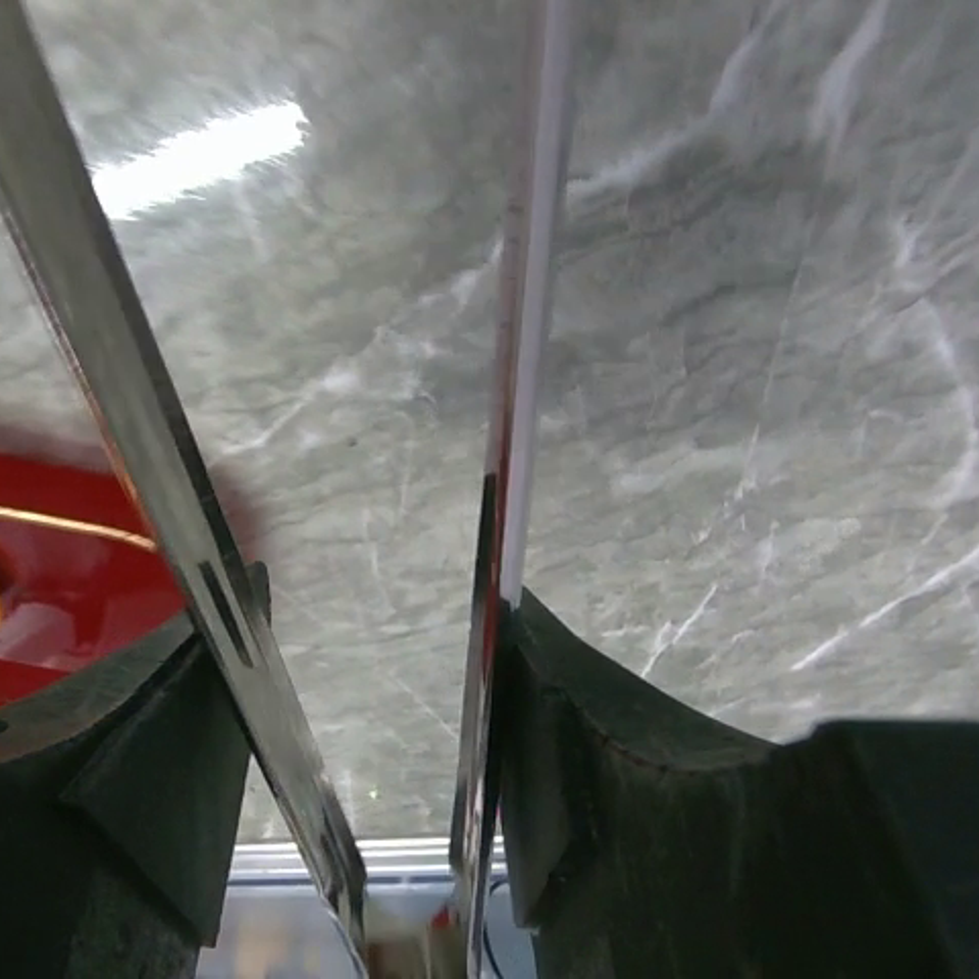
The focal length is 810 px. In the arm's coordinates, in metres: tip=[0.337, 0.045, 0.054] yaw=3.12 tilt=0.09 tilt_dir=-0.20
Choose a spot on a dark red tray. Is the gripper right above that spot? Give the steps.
Dark red tray: at (88, 586)
Spot straight below the gripper: (395, 421)
Offset right in the image ≈ -0.092 m
Offset up in the image ≈ -0.074 m
Image right, in the arm's axes = (cos(yaw), sin(yaw)) = (cos(3.12), sin(3.12)) = (-1.000, 0.022)
Image up, in the arm's axes = (-sin(yaw), cos(yaw)) = (-0.022, -1.000)
Move = offset right * image right + offset up * image up = -0.092 * (-1.000, 0.022) + (-0.074) * (-0.022, -1.000) = (0.094, 0.072) m
New position = tip + move = (0.337, 0.045) + (0.094, 0.072) = (0.431, 0.117) m
Length of the move = sqrt(0.094^2 + 0.072^2) = 0.118 m
Lined up (within 0.02 m)? 0.118 >= 0.02, so no
